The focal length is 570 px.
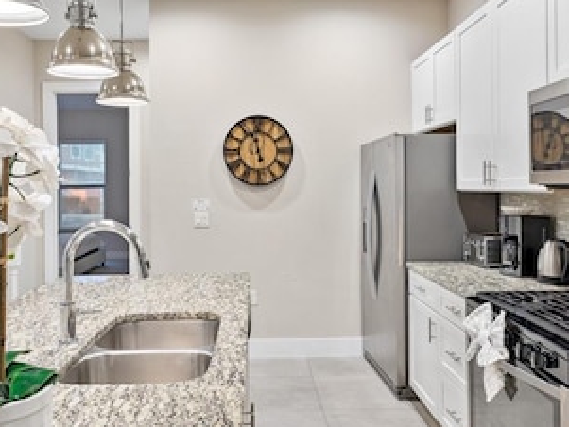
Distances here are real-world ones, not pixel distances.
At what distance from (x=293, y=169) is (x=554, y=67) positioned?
243 cm

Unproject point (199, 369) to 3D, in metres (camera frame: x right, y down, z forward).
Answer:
(-0.30, 0.55, 2.04)

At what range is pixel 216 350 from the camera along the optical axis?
169 centimetres

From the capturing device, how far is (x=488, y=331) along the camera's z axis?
2.19 metres

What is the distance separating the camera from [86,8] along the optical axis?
2.06m

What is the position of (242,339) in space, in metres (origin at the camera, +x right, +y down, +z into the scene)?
(-0.14, 0.40, 1.86)

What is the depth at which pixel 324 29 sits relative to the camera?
15.0ft

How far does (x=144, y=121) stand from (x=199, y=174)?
1449 mm

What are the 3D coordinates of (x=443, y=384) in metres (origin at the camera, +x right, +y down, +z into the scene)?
(0.81, 0.88, 3.03)

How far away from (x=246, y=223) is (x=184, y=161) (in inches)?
27.6

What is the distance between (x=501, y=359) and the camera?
2.13 metres

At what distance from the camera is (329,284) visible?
15.3 ft

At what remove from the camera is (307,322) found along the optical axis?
4.65 m

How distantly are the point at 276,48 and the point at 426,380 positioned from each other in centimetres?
271

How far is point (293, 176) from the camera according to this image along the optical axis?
15.1ft

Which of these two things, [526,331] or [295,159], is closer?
[526,331]

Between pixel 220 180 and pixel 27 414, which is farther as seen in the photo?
pixel 220 180

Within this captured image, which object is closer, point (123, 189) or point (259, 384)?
point (259, 384)

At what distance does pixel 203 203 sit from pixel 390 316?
1694 mm

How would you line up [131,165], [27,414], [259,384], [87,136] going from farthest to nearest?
[87,136] > [131,165] > [259,384] > [27,414]

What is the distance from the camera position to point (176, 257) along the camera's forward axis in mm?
4533

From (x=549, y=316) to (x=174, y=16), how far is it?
3592mm

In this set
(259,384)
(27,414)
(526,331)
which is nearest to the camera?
(27,414)
